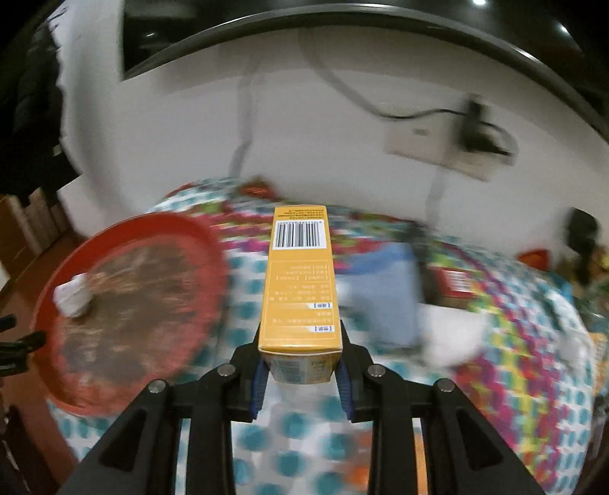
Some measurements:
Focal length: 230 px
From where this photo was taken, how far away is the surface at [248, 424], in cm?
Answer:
Its depth is about 15.2 centimetres.
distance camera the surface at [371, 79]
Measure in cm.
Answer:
Looks like 25.1 centimetres.
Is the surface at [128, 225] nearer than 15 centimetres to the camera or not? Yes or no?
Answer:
No.
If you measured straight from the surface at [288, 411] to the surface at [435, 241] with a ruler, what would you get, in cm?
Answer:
Estimated: 33.3 centimetres.
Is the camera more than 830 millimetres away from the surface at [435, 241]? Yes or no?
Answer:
No.
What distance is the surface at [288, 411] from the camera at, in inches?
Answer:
It's roughly 6.4 inches from the lens.
